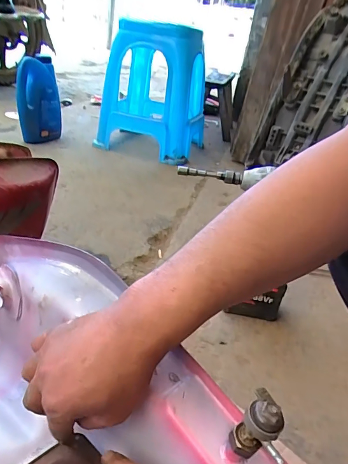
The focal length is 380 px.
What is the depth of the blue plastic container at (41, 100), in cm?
144.9
